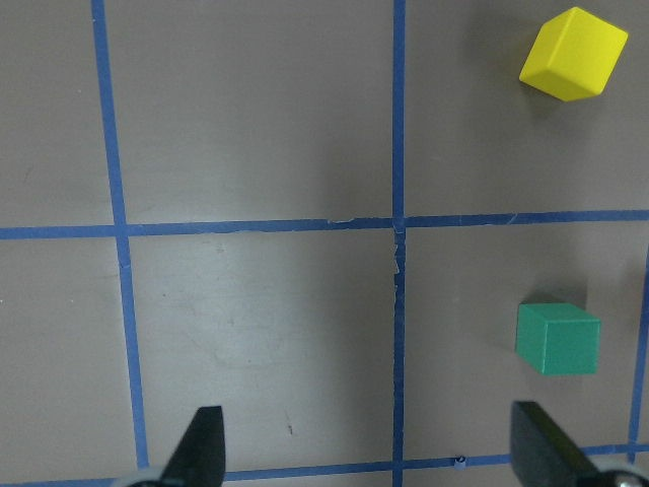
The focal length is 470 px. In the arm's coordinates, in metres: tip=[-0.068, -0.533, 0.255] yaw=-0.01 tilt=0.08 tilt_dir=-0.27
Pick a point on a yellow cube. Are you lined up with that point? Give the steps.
Yellow cube: at (575, 51)
Spot straight below the gripper: (320, 270)
Offset right in the picture ≈ 0.193 m
Offset up in the picture ≈ 0.173 m
Picture right, in the arm's axes = (cos(yaw), sin(yaw)) = (cos(-0.01), sin(-0.01)) = (1.000, -0.010)
Picture up, in the arm's axes = (-sin(yaw), cos(yaw)) = (0.010, 1.000)
Move = offset right × picture right + offset up × picture up = 0.193 × (1.000, -0.010) + 0.173 × (0.010, 1.000) = (0.195, 0.171) m
Goal = tip + move = (-0.068, -0.533) + (0.195, 0.171) = (0.127, -0.362) m
Distance to move = √(0.195² + 0.171²) = 0.259 m
Lined up (within 0.02 m)? 0.259 ≥ 0.02, so no
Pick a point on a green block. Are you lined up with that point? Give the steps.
Green block: at (558, 337)
Spot straight below the gripper: (320, 270)
Offset right in the picture ≈ 0.197 m
Offset up in the picture ≈ -0.054 m
Picture right, in the arm's axes = (cos(yaw), sin(yaw)) = (cos(-0.01), sin(-0.01)) = (1.000, -0.010)
Picture up, in the arm's axes = (-sin(yaw), cos(yaw)) = (0.010, 1.000)
Move = offset right × picture right + offset up × picture up = 0.197 × (1.000, -0.010) + (-0.054) × (0.010, 1.000) = (0.196, -0.056) m
Goal = tip + move = (-0.068, -0.533) + (0.196, -0.056) = (0.128, -0.589) m
Distance to move = √(0.196² + (-0.056)²) = 0.204 m
Lined up (within 0.02 m)? 0.204 ≥ 0.02, so no
